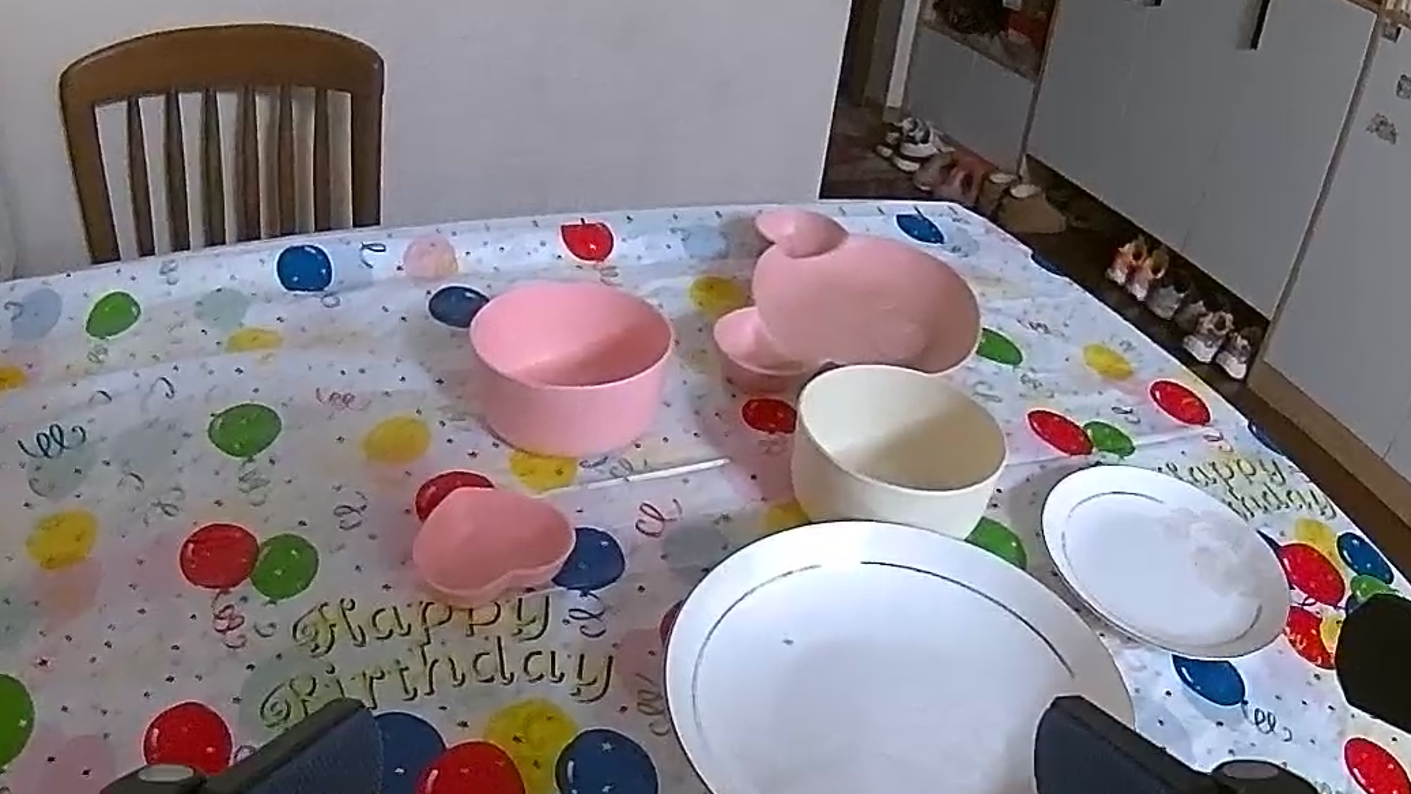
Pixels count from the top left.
Find the depth of the white plate at column 1155, row 554. Report lengths in centimeters. Leave out the unit. 55.1
What's the actual width across the small pink heart-shaped dish at column 490, row 542? Report lengths in centimeters. Leave out the unit. 7.1
How do the pink bowl at column 573, row 358 and the small pink heart-shaped dish at column 490, row 542 compare, which is closer to the camera? small pink heart-shaped dish
